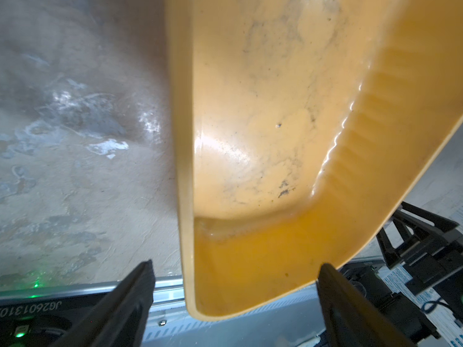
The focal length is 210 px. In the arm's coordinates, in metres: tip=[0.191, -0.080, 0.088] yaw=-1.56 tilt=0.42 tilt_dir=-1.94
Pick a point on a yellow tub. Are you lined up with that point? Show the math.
Yellow tub: pixel (331, 76)
Going straight down, the gripper lands at: (201, 173)
Gap right in the image ~ 0.098 m
Gap up in the image ~ 0.055 m
Image right, in the arm's axes = (cos(yaw), sin(yaw)) = (cos(-1.56), sin(-1.56)) = (0.011, -1.000)
Image up, in the arm's axes = (-sin(yaw), cos(yaw)) = (1.000, 0.011)
Move = gap right * image right + gap up * image up = 0.098 * (0.011, -1.000) + 0.055 * (1.000, 0.011) = (0.056, -0.097) m
Goal = tip + move = (0.191, -0.080) + (0.056, -0.097) = (0.247, -0.177) m
Distance to move = sqrt(0.056**2 + (-0.097)**2) = 0.112 m
Lined up (within 0.02 m)? 0.112 >= 0.02, so no
